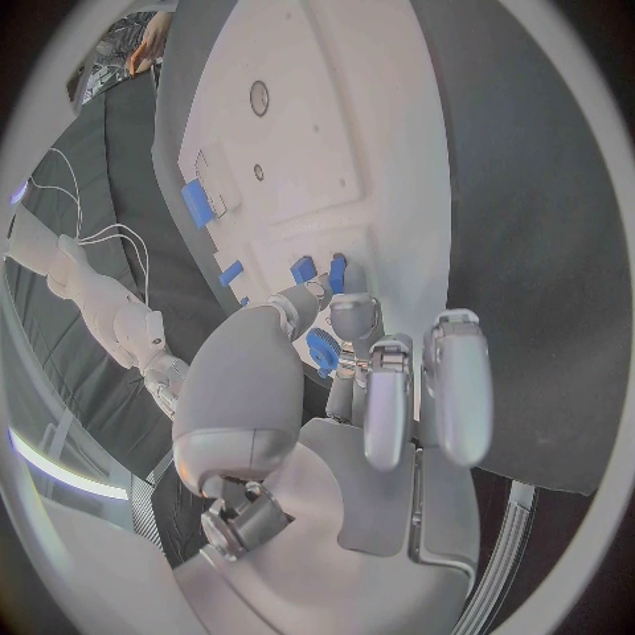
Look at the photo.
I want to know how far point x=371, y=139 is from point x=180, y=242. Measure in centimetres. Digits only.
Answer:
115.9
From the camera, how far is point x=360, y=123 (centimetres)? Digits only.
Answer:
7.3
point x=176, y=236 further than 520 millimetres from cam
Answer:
Yes
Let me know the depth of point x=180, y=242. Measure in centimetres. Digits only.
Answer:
82.3
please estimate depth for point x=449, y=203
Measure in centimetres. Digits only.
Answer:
7.1
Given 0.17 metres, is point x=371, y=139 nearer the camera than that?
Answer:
Yes
